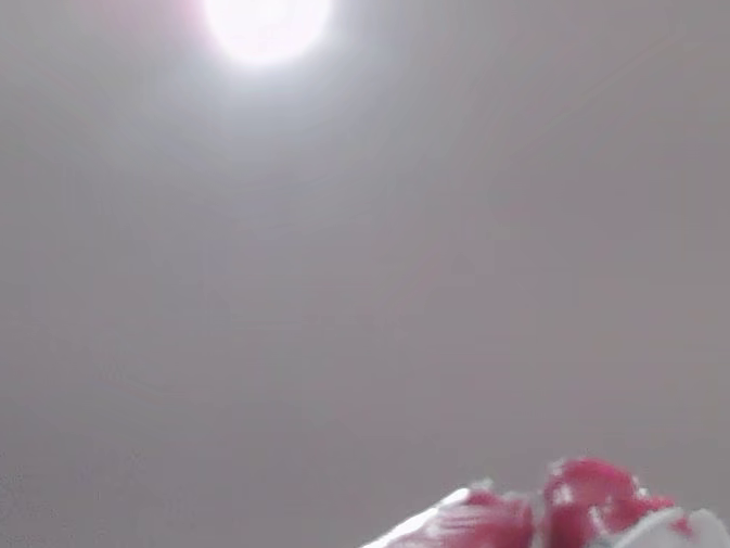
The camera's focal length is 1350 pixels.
### Give me the range from the camera to the spot at column 702, row 275.
Options: 6.2 inches | 12.1 inches | 23.4 inches | 45.3 inches
45.3 inches

### Camera-to-spot at column 587, row 257 range?
Options: 25.2 inches | 45.3 inches | 81.7 inches
45.3 inches

### Estimate how far the ceiling lights at pixel column 265, row 3 lies from the spot at column 702, row 275 in the physical scene.
Options: 18.0 inches | 11.1 inches
18.0 inches

### how far away is the ceiling lights at pixel column 265, row 3 from the camera in this shot
Options: 80.6 inches | 46.4 inches | 26.7 inches
46.4 inches

### The spot at column 178, row 356 is how far from the camera?
Options: 24.9 inches | 44.6 inches | 79.9 inches | 143.2 inches
44.6 inches

